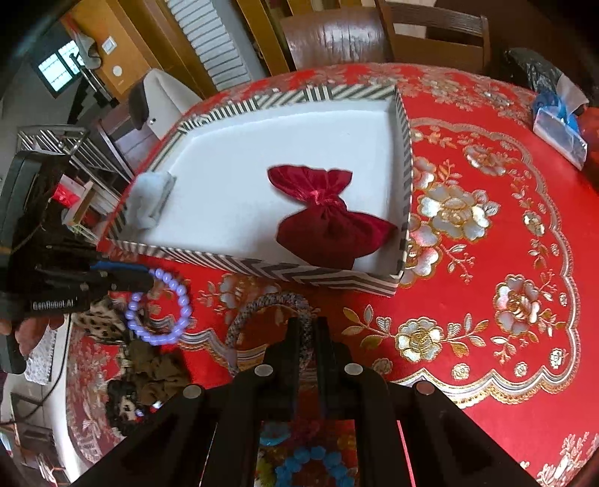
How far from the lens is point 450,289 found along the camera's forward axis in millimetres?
127

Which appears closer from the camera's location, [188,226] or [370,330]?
[370,330]

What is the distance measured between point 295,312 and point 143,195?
231mm

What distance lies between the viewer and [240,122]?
0.279m

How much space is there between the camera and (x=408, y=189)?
0.130m

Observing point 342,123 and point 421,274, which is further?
point 342,123

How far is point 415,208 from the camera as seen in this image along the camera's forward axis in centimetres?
15.8

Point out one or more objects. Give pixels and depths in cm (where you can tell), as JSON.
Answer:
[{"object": "dark red velvet pouch", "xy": [330, 229], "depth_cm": 13.9}, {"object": "red floral tablecloth", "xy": [486, 263], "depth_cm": 12.5}, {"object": "dark scrunchie", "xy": [157, 371], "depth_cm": 14.3}, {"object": "white-lined tray", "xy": [319, 277], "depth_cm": 12.8}, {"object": "blue tissue pack", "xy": [558, 128]}, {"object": "grey braided bracelet", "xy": [261, 304]}]

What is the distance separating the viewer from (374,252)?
148 millimetres

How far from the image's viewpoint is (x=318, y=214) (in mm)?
143

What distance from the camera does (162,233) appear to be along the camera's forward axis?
0.225m

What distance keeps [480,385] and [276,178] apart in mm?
206

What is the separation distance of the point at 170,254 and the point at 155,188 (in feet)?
0.395

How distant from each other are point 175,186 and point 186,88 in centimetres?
65.8

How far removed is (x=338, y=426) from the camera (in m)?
0.111

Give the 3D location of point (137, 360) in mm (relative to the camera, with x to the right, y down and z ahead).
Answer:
(-141, 81, 148)

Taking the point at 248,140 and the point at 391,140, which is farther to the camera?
the point at 248,140

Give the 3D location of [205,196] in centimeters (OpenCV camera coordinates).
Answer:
(-10.4, -7.5, 22.7)
